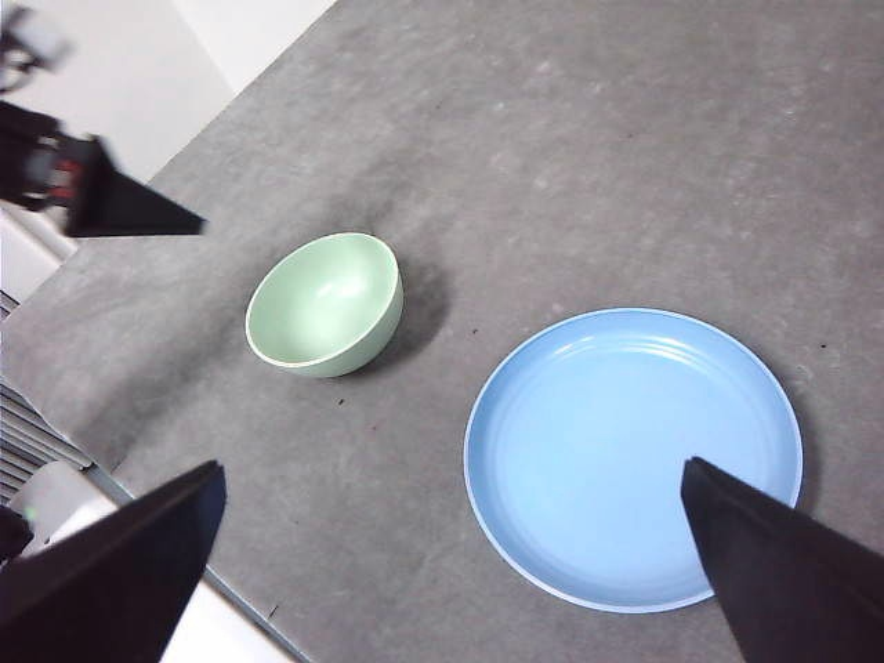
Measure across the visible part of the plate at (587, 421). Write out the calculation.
True size ~ 19.7 cm
Opposite edges: (520, 571), (733, 340)
Apparent size = sqrt((733 - 520)**2 + (571 - 340)**2) = 314 px
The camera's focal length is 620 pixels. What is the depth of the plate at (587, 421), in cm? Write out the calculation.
Distance = focal length * true size / apparent size = 620 * 19.7 / 314 = 38.9 cm
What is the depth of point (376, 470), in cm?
45.6
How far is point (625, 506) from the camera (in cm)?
38.2
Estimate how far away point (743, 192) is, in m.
0.49
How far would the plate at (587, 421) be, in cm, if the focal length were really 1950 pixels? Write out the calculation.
Distance = focal length * true size / apparent size = 1950 * 19.7 / 314 = 122.3 cm
